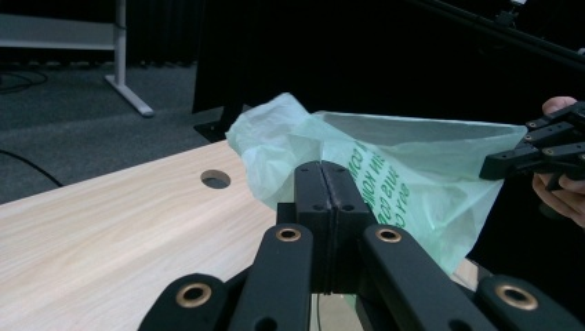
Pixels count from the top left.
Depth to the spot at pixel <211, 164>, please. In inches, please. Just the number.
20.7
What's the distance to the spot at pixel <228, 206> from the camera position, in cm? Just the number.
45.8
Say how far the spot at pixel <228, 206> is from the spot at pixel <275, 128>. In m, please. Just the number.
0.306
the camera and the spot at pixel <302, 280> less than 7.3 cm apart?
yes
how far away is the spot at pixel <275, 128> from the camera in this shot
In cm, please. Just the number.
17.7
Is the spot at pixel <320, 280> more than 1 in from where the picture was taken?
yes
